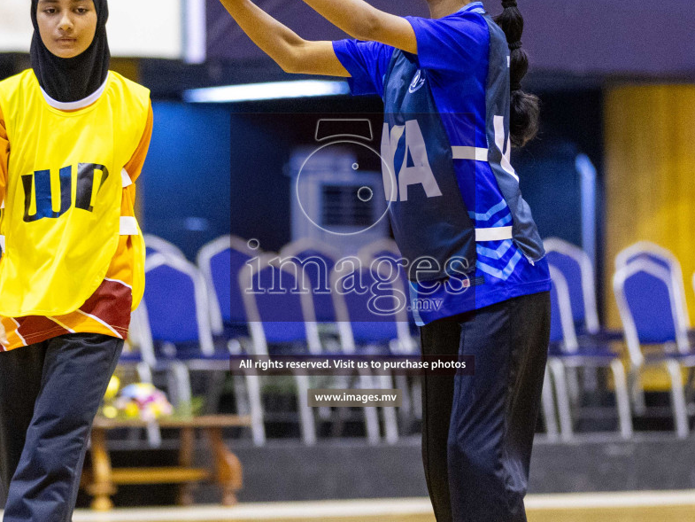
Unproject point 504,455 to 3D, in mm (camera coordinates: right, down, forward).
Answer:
(273, 339, 6222)

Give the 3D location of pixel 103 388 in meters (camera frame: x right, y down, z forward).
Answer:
(-0.45, 0.24, 6.65)

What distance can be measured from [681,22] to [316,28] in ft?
10.8

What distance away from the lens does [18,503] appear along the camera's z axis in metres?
6.35

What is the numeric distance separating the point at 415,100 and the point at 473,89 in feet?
0.37

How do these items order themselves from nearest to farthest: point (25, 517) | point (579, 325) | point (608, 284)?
point (25, 517), point (579, 325), point (608, 284)

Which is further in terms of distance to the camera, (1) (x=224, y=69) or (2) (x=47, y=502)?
(1) (x=224, y=69)

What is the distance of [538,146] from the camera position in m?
28.7

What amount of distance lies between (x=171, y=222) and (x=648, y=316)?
712 cm

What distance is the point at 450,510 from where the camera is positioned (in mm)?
6441

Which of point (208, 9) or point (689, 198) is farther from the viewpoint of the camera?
point (689, 198)

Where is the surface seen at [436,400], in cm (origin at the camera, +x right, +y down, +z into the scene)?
(16, 25, 644)

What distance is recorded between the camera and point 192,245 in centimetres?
2694

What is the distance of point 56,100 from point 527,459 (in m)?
1.14

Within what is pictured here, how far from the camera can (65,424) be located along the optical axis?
6.46 metres

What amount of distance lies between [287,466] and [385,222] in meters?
2.73

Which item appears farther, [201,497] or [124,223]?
[201,497]

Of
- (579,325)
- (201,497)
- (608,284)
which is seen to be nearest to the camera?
(201,497)

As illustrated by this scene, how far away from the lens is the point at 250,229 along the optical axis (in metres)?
28.3

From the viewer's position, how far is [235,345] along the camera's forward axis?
18829mm

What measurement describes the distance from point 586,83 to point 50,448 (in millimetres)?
19644

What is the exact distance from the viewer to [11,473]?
6.72 m

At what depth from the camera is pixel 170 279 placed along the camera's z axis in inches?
742
